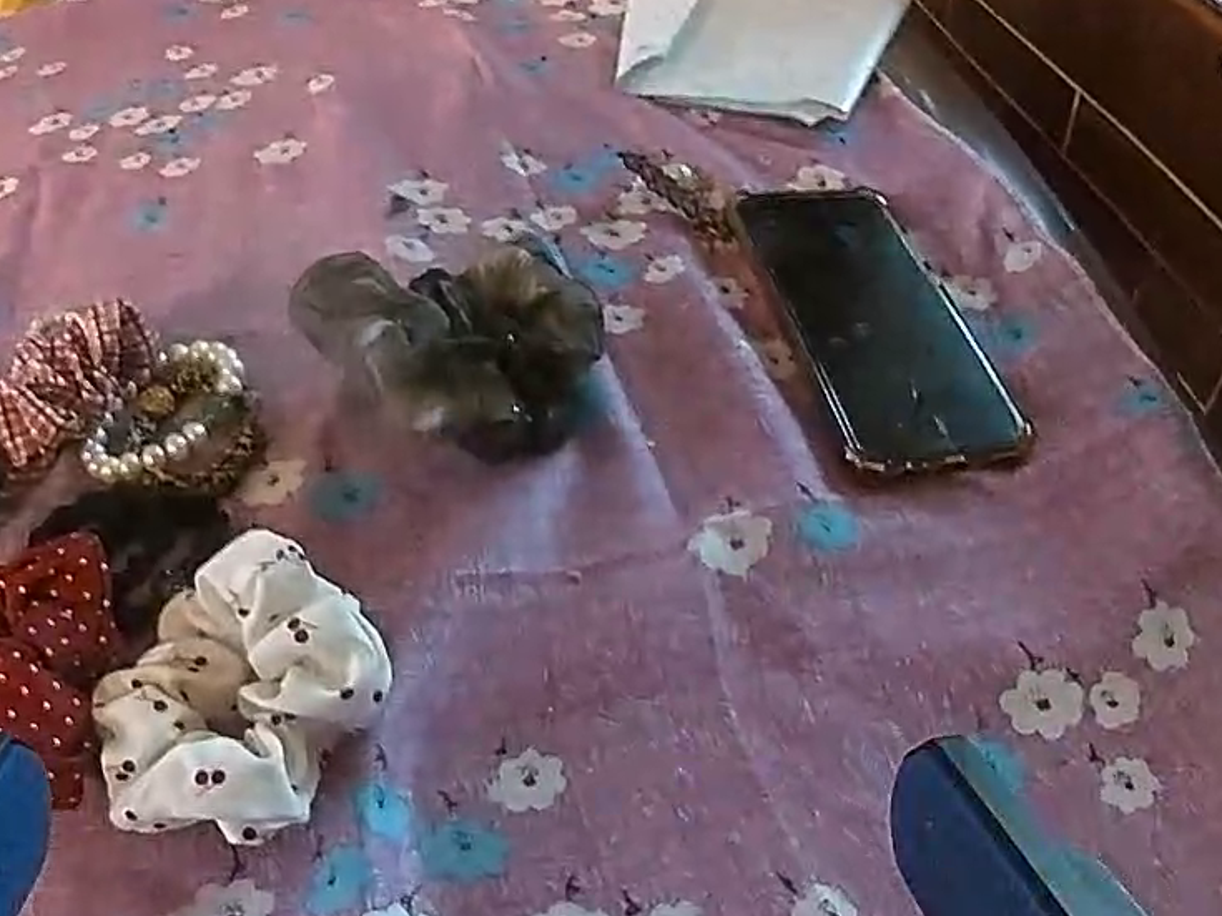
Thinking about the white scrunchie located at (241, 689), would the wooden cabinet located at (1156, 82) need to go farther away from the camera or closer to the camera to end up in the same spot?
Closer

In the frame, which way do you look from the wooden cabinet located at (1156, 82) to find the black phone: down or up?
Down

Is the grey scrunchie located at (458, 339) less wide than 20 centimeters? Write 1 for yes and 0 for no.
1

